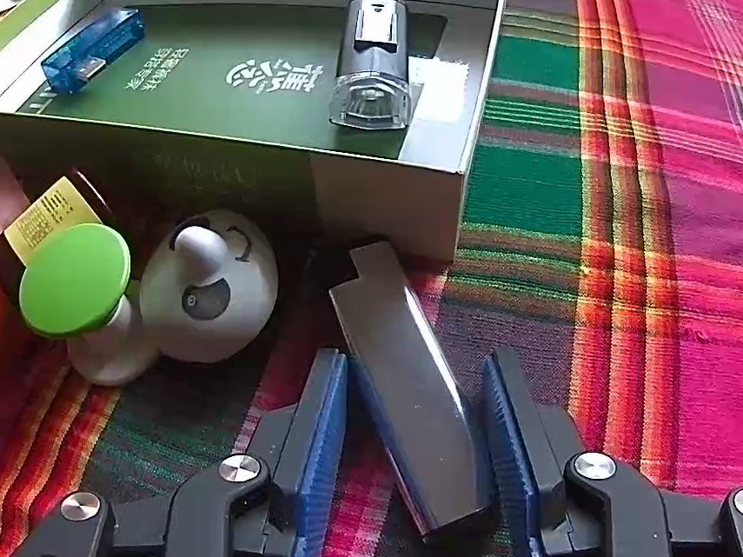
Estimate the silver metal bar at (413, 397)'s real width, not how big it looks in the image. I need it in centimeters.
2.0cm
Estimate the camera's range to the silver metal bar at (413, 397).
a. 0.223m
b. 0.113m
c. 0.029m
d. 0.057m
b.
